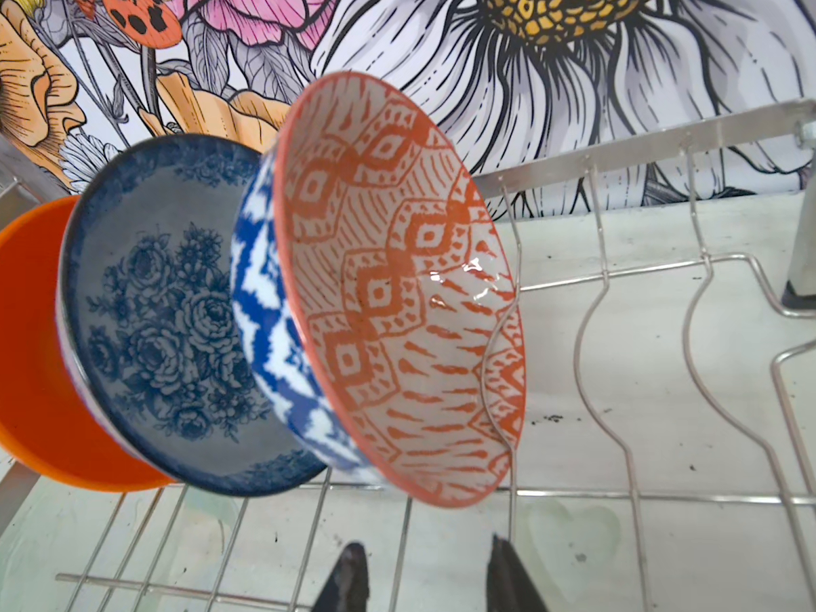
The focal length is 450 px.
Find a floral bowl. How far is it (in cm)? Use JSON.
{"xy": [372, 283], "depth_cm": 15.4}
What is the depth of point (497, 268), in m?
0.179
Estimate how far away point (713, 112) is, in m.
0.230
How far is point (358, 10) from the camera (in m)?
0.245
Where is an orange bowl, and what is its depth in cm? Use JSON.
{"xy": [19, 390], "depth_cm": 14.7}
